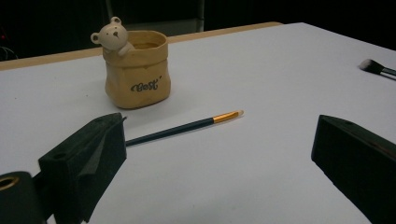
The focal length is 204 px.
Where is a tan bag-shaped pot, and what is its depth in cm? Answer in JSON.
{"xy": [136, 69], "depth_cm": 31.0}
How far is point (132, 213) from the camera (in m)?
0.207
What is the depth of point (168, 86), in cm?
36.4
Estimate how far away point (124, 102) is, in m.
0.332
